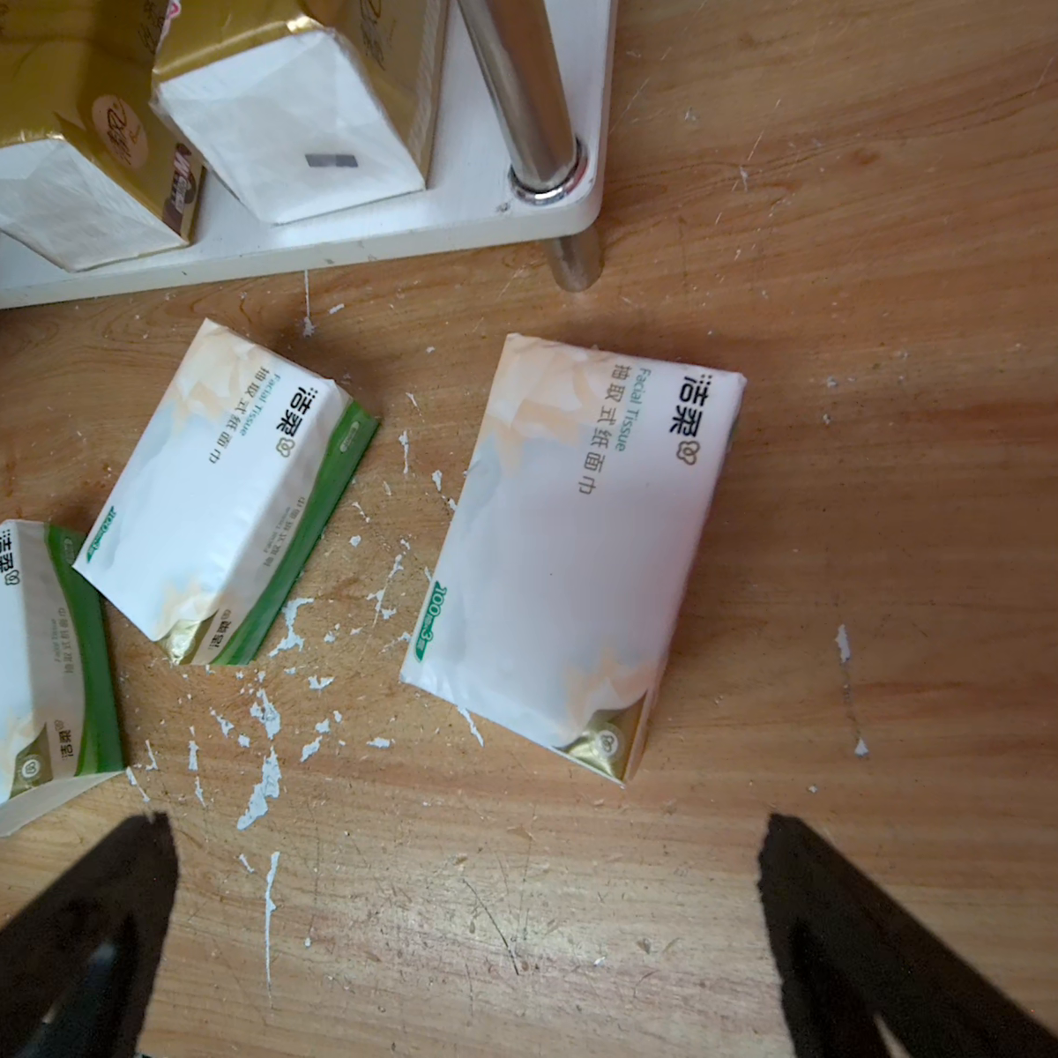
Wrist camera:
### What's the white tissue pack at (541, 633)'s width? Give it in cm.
About 8.4 centimeters.

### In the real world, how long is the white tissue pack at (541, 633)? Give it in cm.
About 12.9 centimeters.

